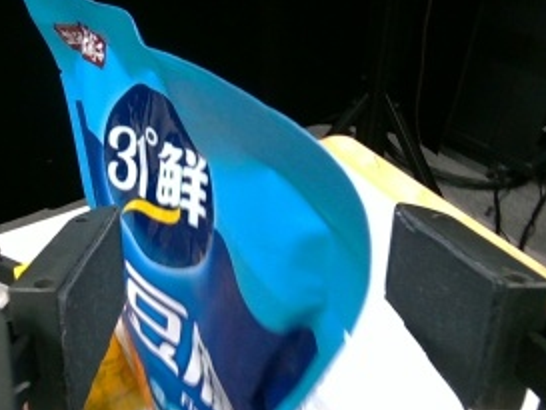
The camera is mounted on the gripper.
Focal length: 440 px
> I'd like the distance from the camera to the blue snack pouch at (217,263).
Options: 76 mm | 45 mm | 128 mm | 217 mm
128 mm
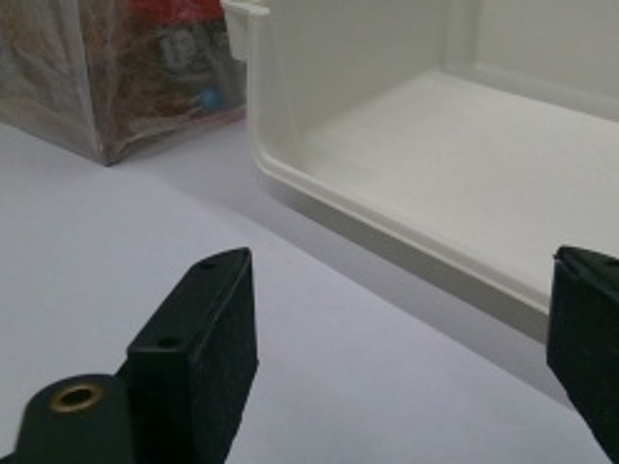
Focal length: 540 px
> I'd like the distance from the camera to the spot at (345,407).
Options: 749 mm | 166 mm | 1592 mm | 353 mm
166 mm
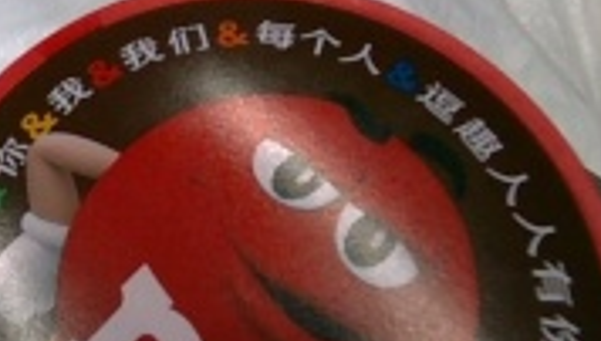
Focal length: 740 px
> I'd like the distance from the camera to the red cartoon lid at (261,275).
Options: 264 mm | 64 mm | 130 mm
64 mm
